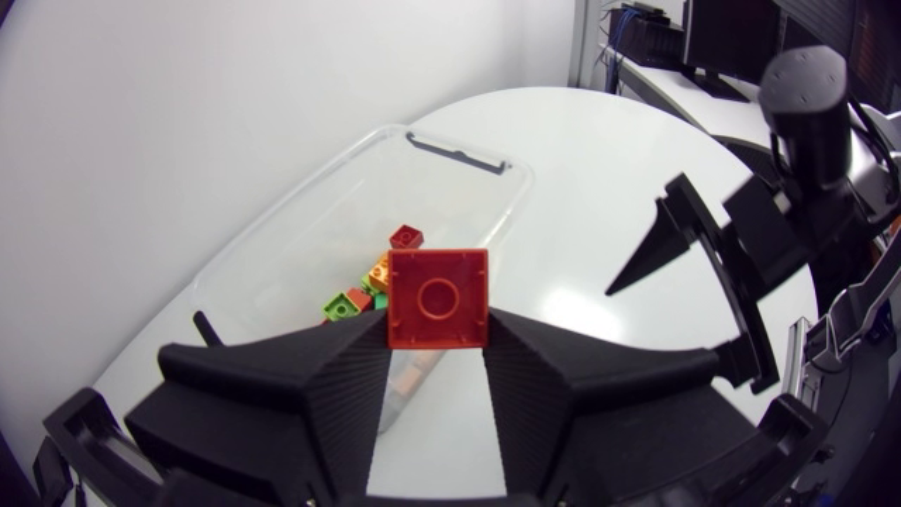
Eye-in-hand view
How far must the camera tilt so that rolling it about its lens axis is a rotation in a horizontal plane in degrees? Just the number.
38

